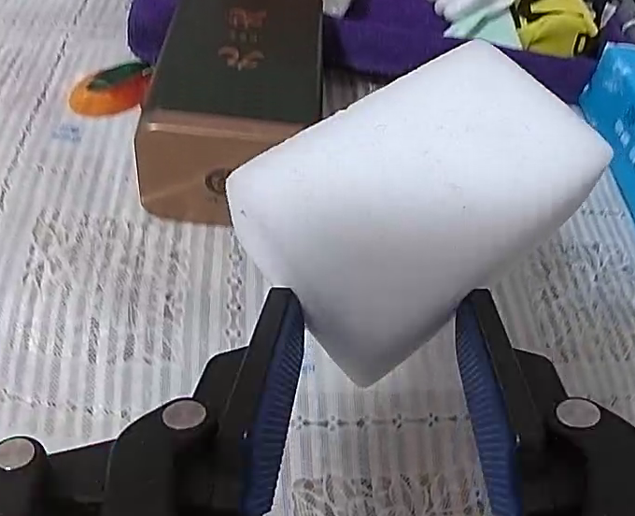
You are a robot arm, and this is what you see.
What depth would a depth sensor at the camera report for pixel (278, 66), in m? No need to be exact.
approx. 0.25m
Roughly how much farther back than pixel (596, 459) is pixel (284, 278), in m? No need to be exact.
approx. 0.05m
Tell me the distance between the camera and pixel (159, 195). [m] No need to be exact.
approx. 0.26m
I want to know how far pixel (331, 279) is from the camera. [m] No need to be exact.
approx. 0.11m
Find the real distance, not the image one, between pixel (596, 459) and pixel (331, 279). [m] No need to be exact.
approx. 0.06m
